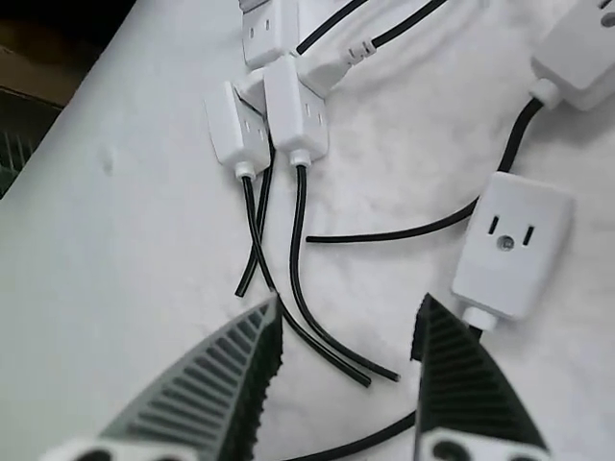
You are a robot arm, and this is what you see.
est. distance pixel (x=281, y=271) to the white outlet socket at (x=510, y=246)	4.6 inches
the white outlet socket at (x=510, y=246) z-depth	6.0 inches
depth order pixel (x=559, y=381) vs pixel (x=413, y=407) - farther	Pixel (x=413, y=407)
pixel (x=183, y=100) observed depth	12.2 inches
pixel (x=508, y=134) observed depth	7.1 inches
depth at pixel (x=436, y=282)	7.2 inches
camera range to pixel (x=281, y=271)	9.1 inches
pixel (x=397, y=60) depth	8.6 inches
